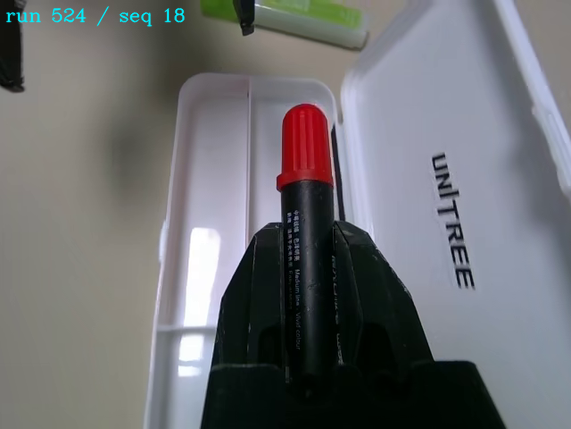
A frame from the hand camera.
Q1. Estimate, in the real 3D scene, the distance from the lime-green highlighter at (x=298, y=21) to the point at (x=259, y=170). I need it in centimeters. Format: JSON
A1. {"answer_cm": 11.3}

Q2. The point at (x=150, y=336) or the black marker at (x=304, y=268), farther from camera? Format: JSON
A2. {"answer": "point at (x=150, y=336)"}

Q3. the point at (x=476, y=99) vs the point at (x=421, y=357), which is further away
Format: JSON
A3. {"answer": "point at (x=476, y=99)"}

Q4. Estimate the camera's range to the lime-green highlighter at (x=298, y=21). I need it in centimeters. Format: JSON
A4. {"answer_cm": 22.7}

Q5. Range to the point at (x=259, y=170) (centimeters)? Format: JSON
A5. {"answer_cm": 18.6}

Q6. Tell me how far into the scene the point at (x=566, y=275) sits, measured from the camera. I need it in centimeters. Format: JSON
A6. {"answer_cm": 9.4}

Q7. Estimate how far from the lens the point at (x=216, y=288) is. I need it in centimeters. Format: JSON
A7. {"answer_cm": 15.9}

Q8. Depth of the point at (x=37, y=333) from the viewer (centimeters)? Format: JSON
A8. {"answer_cm": 14.7}

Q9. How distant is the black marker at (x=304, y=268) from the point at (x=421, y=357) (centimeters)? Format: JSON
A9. {"answer_cm": 4.0}

